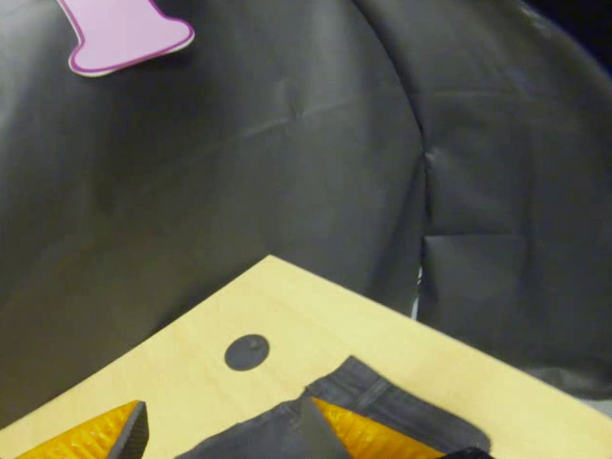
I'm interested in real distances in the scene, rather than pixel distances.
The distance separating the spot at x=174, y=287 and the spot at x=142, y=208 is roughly 13.6 cm.
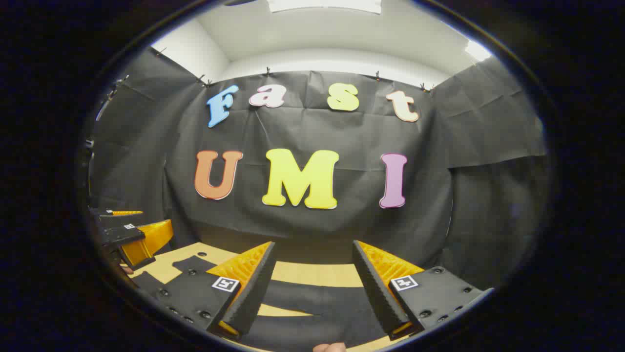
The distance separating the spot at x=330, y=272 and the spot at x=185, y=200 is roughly 93.0 cm.
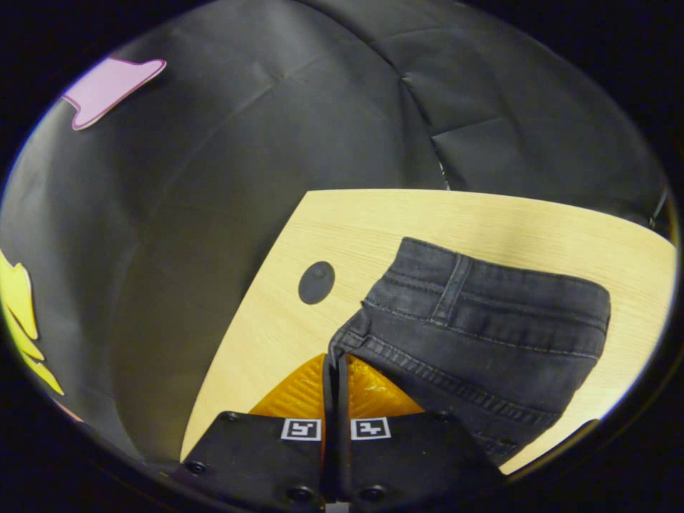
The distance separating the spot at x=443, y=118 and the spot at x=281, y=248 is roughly 54.6 cm.
